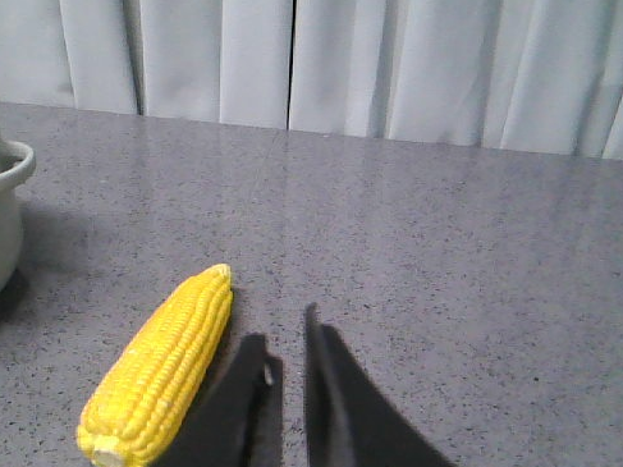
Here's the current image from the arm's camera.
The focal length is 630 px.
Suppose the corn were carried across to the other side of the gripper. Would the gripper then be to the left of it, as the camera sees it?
Yes.
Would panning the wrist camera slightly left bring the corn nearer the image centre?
Yes.
